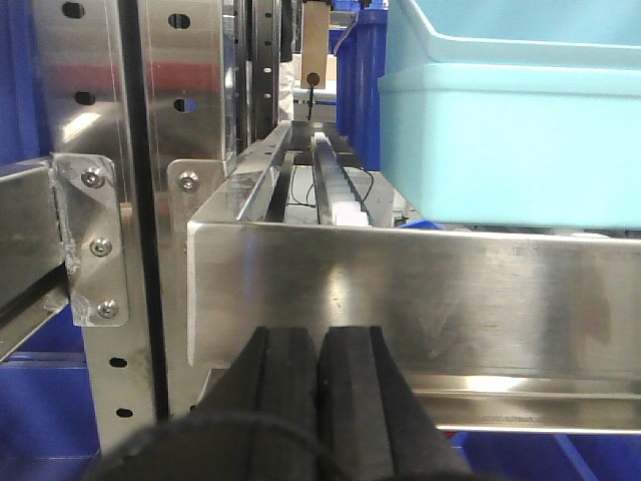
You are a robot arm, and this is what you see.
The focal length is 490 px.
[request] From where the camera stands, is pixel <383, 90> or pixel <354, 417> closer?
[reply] Pixel <354, 417>, I think.
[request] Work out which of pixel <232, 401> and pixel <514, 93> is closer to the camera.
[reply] Closer: pixel <232, 401>
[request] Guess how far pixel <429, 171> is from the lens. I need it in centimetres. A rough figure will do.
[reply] Roughly 32 cm.
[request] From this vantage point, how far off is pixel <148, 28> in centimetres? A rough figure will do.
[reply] 29 cm.
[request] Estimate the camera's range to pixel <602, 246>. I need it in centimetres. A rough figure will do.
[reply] I'd say 22 cm.
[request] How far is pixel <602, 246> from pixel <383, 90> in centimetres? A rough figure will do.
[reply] Best guess: 24 cm.
